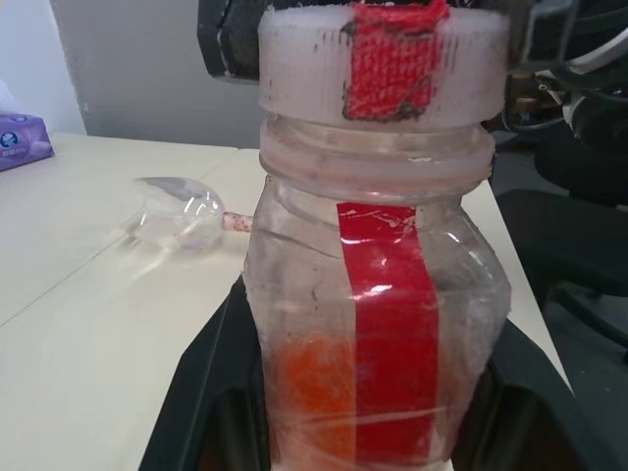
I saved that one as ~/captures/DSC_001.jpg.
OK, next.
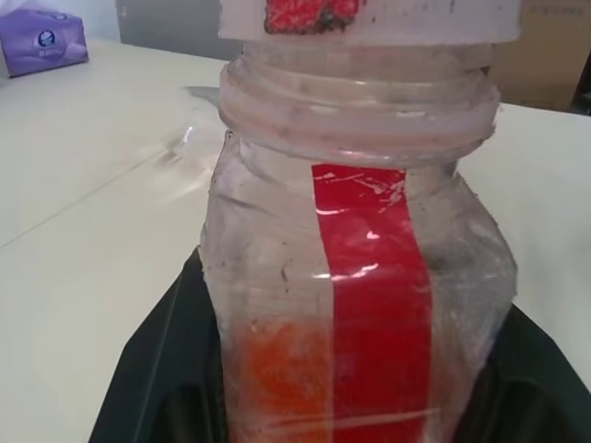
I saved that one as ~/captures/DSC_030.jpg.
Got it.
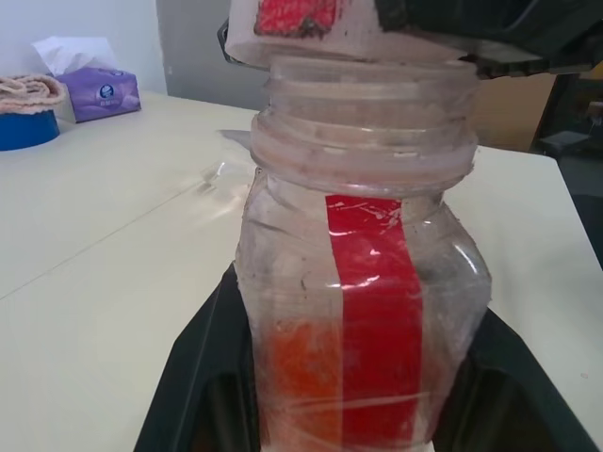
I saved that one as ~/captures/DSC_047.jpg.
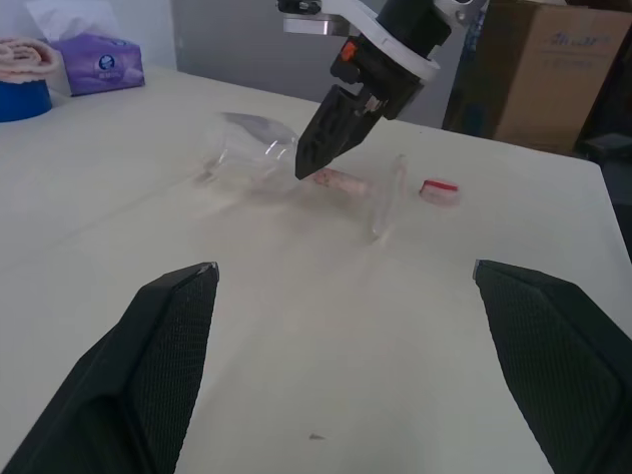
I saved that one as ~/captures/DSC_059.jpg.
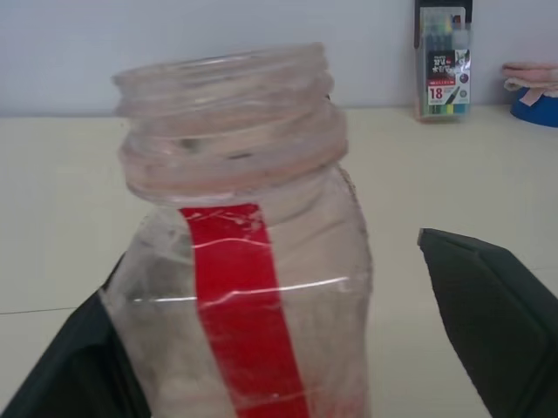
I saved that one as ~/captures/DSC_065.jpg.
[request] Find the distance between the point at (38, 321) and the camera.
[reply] 21.4 cm.
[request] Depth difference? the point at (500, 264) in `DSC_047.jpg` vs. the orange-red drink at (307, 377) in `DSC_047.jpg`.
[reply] 24.8 cm.
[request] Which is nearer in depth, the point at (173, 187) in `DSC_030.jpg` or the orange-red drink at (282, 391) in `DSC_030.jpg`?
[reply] The orange-red drink at (282, 391) in `DSC_030.jpg`.
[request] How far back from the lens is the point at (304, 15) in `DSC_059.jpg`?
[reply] 25.2 cm.
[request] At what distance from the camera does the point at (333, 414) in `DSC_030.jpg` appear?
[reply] 6.2 cm.
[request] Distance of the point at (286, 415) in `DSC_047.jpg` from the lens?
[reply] 6.4 cm.
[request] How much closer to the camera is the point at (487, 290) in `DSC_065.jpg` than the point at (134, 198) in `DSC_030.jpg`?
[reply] 28.0 cm.
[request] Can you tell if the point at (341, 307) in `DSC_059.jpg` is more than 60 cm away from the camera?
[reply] No.
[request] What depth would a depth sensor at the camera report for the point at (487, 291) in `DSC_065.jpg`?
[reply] 6.9 cm.
